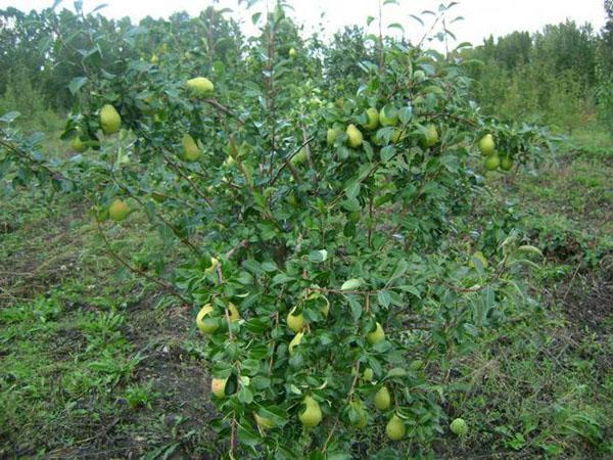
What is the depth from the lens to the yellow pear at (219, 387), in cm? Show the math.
Opposite edges: (219, 378), (219, 397)
Real span parallel to the image plane ≈ 4.4 cm
Span in pixels = 397 - 378 = 19 px
Focal length ≈ 590 px
Distance from the camera = focal length * real span / span in pixels = 590 * 4.4 / 19 = 136.6 cm
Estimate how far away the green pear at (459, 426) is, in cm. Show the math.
Opposite edges: (458, 417), (458, 436)
Real span parallel to the image plane ≈ 7.2 cm
Span in pixels = 436 - 417 = 19 px
Distance from the camera = focal length * real span / span in pixels = 590 * 7.2 / 19 = 223.6 cm
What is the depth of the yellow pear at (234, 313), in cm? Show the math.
Opposite edges: (230, 302), (236, 321)
Real span parallel to the image plane ≈ 4.5 cm
Span in pixels = sqrt((236 - 230)^2 + (321 - 302)^2) = 20 px
Distance from the camera = focal length * real span / span in pixels = 590 * 4.5 / 20 = 132.8 cm
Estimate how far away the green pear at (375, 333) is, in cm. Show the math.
Opposite edges: (382, 325), (369, 343)
Real span parallel to the image plane ≈ 5.1 cm
Span in pixels = sqrt((382 - 369)^2 + (343 - 325)^2) = 22 px
Distance from the camera = focal length * real span / span in pixels = 590 * 5.1 / 22 = 136.8 cm
